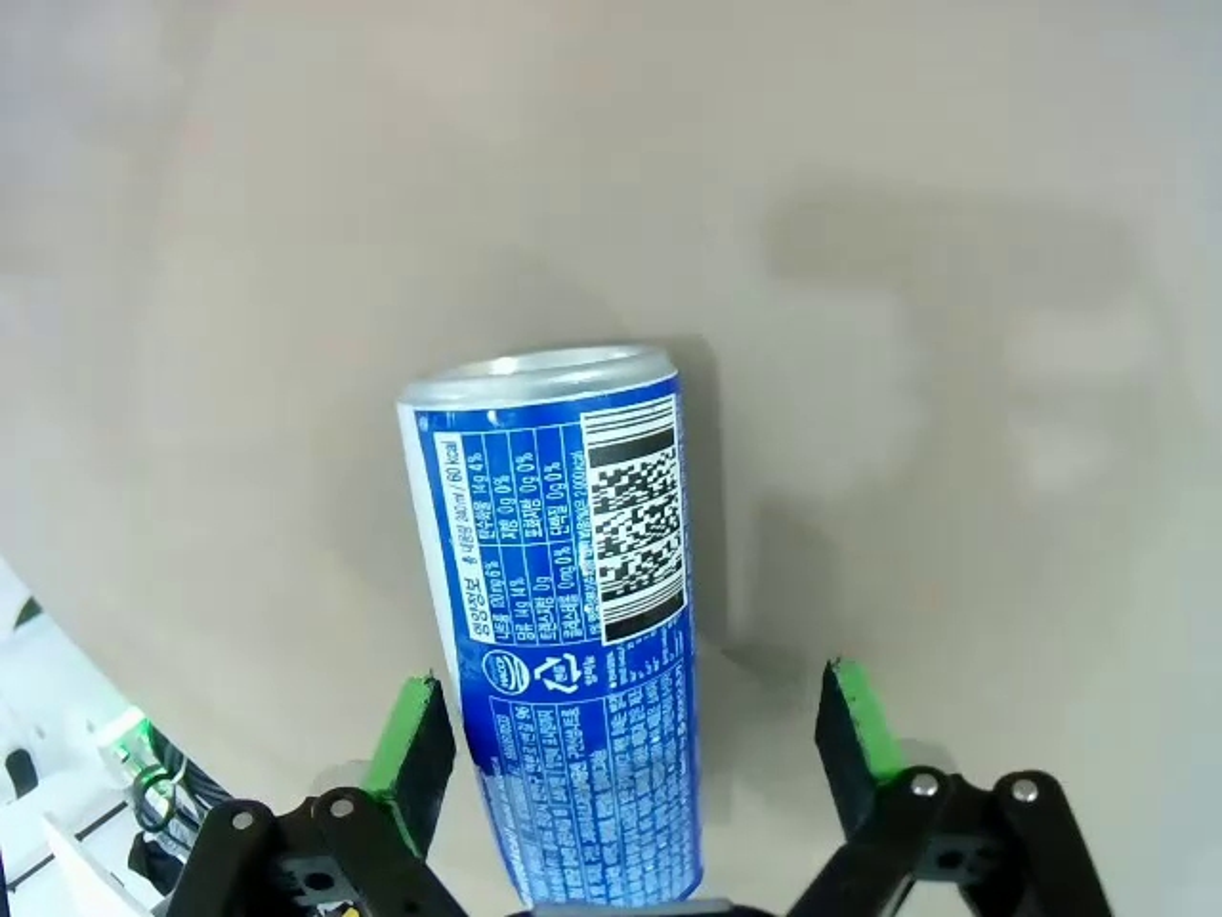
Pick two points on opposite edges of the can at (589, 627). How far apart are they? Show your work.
True size ≈ 5.0 cm
Edge pixels: (441, 638), (693, 620)
Size in pixels = sqrt((693 - 441)^2 + (638 - 620)^2) = 253 px
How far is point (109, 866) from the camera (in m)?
0.59
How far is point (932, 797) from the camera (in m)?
0.09
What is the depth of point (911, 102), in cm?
11.7
